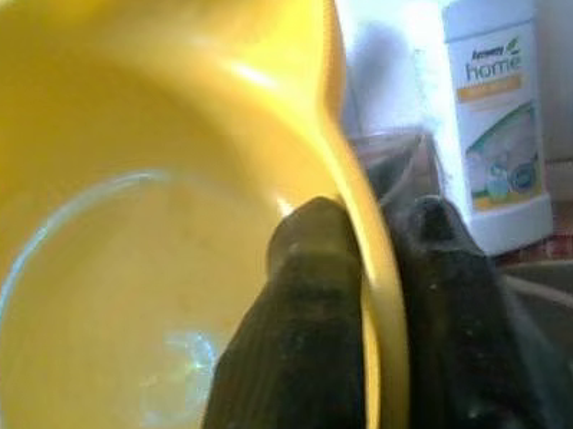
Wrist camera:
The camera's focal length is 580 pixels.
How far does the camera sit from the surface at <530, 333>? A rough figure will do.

Close to 6 centimeters.

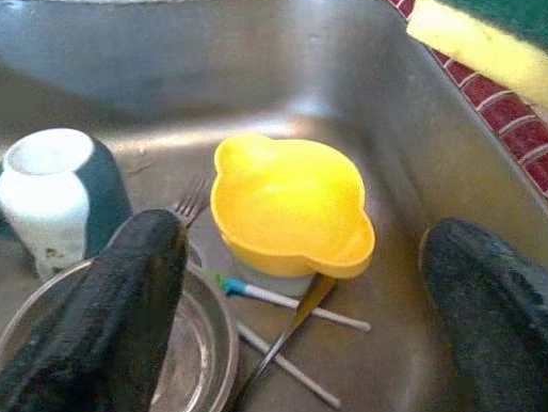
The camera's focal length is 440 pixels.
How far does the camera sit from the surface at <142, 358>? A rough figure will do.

Close to 7 centimeters.

